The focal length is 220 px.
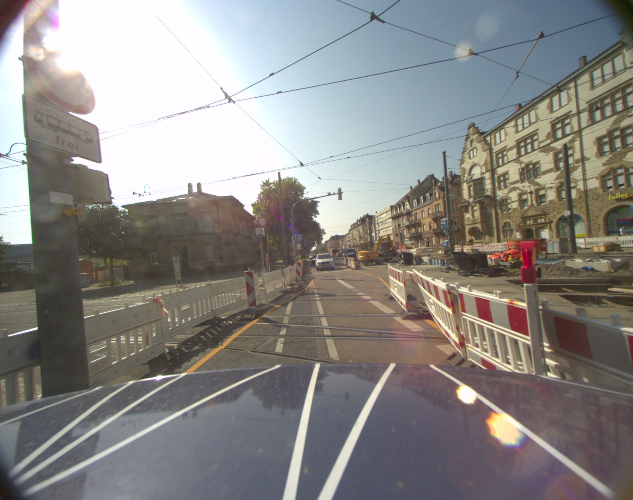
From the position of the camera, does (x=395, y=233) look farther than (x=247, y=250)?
Yes

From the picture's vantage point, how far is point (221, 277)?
23.6 m

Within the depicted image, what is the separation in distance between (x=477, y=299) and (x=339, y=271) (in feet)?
57.7

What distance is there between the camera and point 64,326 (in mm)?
2252

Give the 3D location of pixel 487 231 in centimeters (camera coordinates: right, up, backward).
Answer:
(2795, 351, -3653)

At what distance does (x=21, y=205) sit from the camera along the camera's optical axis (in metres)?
2.11

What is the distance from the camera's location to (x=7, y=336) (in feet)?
22.8

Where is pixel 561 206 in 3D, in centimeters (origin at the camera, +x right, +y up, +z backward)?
(2861, 536, -2612)

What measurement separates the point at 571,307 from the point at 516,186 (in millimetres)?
34857

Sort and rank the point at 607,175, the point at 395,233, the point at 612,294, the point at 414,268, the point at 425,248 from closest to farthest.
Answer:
the point at 612,294, the point at 414,268, the point at 607,175, the point at 425,248, the point at 395,233

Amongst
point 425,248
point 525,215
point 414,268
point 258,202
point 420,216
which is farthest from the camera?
point 420,216

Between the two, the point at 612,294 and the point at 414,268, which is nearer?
the point at 612,294

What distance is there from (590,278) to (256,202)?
4466 centimetres

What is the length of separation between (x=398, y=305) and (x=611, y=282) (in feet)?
27.2

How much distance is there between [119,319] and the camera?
10.5 ft

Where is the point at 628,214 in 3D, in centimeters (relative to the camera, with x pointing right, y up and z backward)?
(2615, 321, -1869)

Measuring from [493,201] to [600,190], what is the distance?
490 inches

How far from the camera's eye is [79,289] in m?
22.8

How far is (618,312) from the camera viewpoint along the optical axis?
5502mm

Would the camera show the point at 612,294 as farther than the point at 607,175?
No

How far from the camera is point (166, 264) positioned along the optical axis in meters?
29.2

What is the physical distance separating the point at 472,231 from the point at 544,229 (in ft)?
37.2

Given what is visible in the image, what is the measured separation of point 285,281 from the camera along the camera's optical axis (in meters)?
10.6
